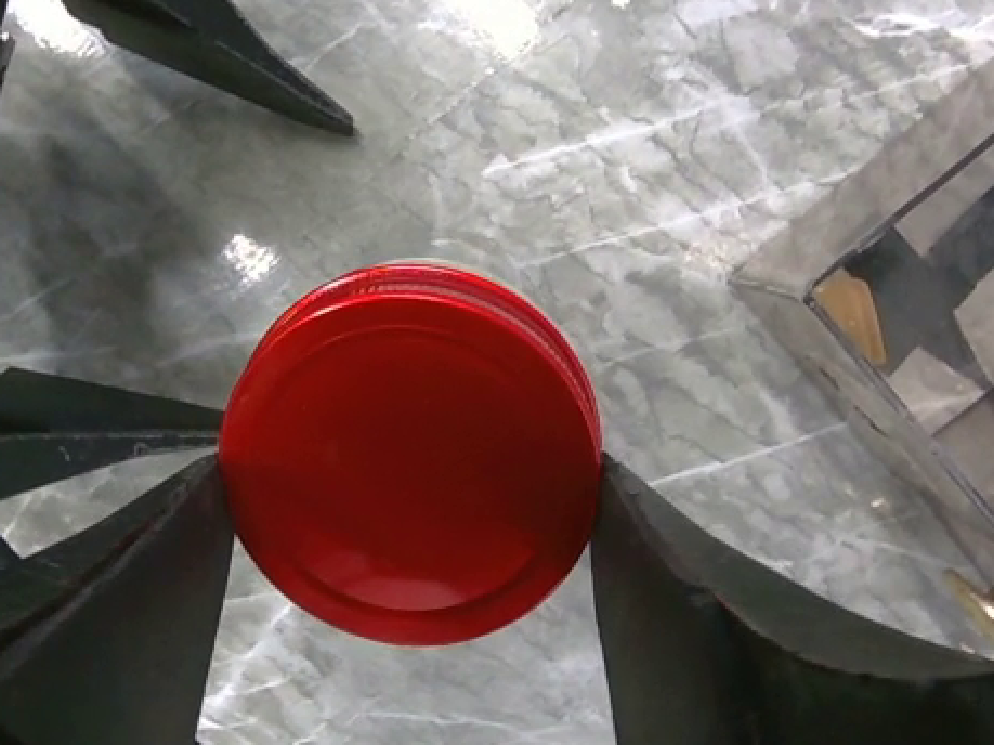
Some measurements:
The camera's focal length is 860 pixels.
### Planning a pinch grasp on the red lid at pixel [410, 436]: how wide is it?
Approx. 2.4 in.

